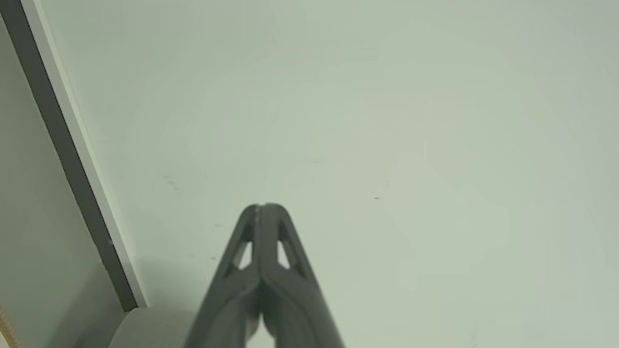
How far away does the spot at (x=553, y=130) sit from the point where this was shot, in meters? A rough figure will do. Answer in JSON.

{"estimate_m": 0.68}

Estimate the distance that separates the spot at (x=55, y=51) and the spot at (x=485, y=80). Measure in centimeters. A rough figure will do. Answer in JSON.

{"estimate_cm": 66}

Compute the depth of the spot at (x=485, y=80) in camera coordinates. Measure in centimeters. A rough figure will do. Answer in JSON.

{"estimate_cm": 64}

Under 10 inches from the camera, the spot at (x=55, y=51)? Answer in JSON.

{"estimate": false}

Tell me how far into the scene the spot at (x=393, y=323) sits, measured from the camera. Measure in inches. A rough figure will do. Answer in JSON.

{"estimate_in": 33}

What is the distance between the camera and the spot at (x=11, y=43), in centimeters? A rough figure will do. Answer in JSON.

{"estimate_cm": 60}

